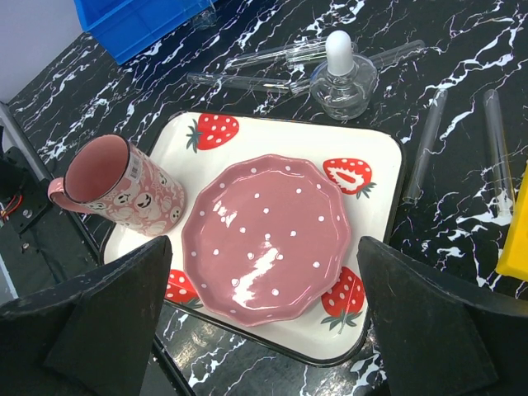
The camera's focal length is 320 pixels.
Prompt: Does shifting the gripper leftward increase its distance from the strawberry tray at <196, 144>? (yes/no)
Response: no

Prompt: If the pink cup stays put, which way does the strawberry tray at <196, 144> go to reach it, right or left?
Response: left

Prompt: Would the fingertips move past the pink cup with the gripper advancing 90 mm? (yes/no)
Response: no

